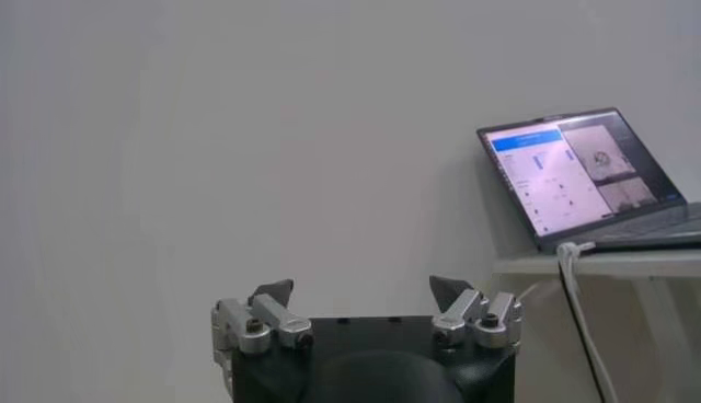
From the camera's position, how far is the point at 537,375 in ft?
2.194

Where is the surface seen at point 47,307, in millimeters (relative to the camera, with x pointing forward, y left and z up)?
(513, 439, -142)

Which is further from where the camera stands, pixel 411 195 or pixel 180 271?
pixel 411 195

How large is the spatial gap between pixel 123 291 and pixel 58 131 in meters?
0.259

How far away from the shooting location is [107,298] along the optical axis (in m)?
0.529

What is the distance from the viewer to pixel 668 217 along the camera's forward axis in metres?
0.649

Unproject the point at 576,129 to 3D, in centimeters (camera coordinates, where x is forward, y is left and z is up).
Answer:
(72.0, -45.0, 15.7)

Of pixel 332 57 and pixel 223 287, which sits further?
pixel 332 57

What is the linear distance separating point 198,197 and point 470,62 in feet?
1.894

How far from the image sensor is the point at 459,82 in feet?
2.343

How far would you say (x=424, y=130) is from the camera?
2.235 feet

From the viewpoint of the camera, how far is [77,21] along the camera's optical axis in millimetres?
558

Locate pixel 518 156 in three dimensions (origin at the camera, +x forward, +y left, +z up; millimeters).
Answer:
(668, -308, 96)

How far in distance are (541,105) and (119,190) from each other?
80.9 centimetres

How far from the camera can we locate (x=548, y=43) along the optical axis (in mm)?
783

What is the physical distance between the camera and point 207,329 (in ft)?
1.811

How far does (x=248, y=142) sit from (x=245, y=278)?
22.2 cm

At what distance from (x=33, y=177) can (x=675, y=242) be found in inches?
33.16

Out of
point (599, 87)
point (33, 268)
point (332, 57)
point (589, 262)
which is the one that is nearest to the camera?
point (589, 262)

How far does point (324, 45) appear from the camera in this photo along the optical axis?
65.2 cm

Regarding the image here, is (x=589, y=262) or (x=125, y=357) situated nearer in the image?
(x=589, y=262)

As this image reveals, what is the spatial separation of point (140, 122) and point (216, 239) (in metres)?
0.219

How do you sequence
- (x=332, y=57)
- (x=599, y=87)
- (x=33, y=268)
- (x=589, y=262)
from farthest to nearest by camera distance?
(x=599, y=87)
(x=332, y=57)
(x=33, y=268)
(x=589, y=262)
